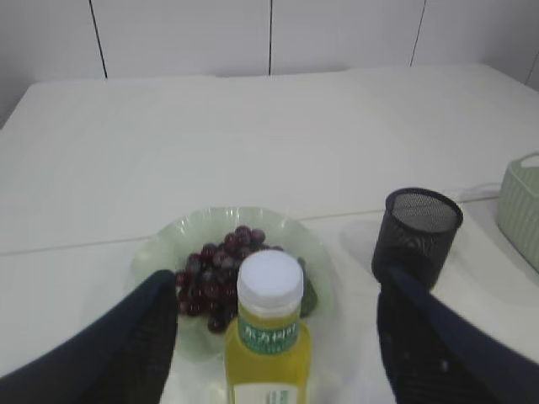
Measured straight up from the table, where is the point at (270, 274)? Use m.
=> 0.204 metres.
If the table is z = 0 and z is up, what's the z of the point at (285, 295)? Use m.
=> 0.200 metres.
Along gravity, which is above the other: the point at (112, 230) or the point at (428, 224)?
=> The point at (428, 224).
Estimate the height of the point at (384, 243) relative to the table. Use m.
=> 0.057 metres.
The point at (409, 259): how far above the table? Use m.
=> 0.058 metres.
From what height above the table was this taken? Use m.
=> 0.392 metres.
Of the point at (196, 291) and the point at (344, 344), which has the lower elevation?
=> The point at (344, 344).
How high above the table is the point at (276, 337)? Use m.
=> 0.164 metres.
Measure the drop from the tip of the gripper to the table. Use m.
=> 0.295 metres.
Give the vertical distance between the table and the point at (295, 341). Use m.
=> 0.148 metres.
